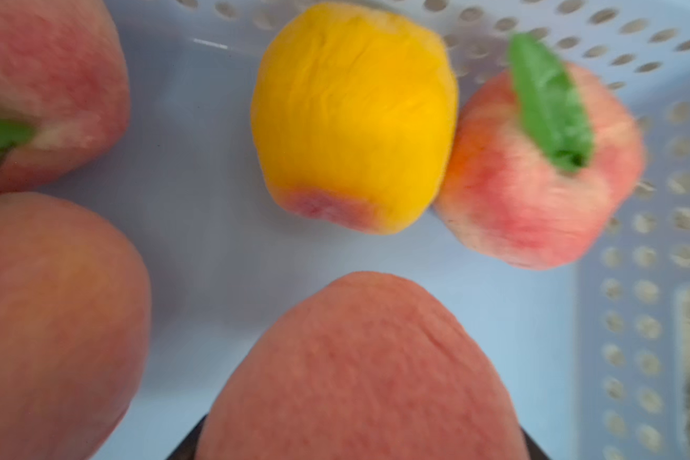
> If a bug swapped left and right in a detector, which object would it wrongly call the left one, the leaf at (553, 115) or the yellow fruit at (356, 85)?
the leaf
> If the robot shifts sideways to the camera's right, does it go away from or toward the leaf?
toward
